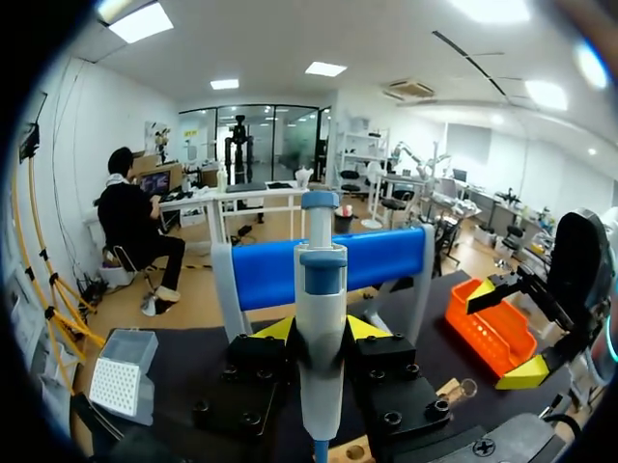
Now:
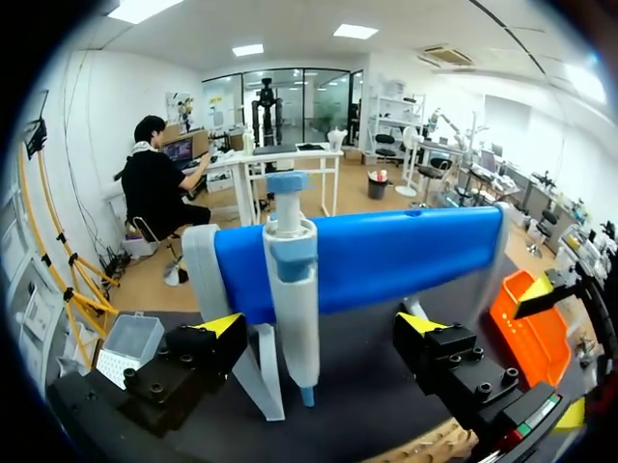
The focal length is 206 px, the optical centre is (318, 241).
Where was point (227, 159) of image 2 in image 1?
[202, 195]
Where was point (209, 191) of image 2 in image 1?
[181, 225]
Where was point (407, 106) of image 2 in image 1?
[372, 141]
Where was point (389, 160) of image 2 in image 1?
[355, 195]
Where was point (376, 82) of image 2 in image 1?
[342, 118]
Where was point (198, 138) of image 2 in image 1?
[174, 171]
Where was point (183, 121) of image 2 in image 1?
[159, 152]
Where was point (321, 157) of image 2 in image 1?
[289, 195]
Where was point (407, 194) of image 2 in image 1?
[373, 226]
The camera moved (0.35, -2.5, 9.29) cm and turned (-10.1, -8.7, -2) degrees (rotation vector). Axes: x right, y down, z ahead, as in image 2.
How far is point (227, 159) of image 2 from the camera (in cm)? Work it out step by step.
In image 1: (202, 195)
Lens distortion: too large to triangulate
Depth by eye ≈ 139.6 cm
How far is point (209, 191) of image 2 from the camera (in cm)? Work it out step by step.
In image 1: (181, 225)
Lens distortion: too large to triangulate
Depth by eye ≈ 278.0 cm
